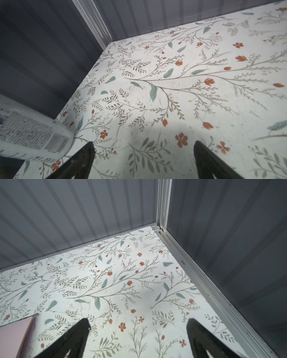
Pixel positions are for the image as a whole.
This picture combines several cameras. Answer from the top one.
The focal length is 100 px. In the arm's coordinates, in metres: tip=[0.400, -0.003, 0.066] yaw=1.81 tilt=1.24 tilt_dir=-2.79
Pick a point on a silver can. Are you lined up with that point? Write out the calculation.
Silver can: pixel (31, 136)
Where the gripper would land if lowered vertically: (154, 159)
Gap right in the picture ≈ -0.151 m
Gap up in the picture ≈ 0.022 m
Picture right, in the arm's axes = (cos(yaw), sin(yaw)) = (cos(1.81), sin(1.81)) = (-0.237, 0.972)
Picture up, in the arm's axes = (-sin(yaw), cos(yaw)) = (-0.972, -0.237)
Move = gap right × picture right + gap up × picture up = -0.151 × (-0.237, 0.972) + 0.022 × (-0.972, -0.237) = (0.014, -0.152) m
Goal = tip + move = (0.400, -0.003) + (0.014, -0.152) = (0.414, -0.155) m
Length of the move = √(0.014² + (-0.152)²) = 0.153 m
Lined up (within 0.02 m)? 0.153 ≥ 0.02, so no
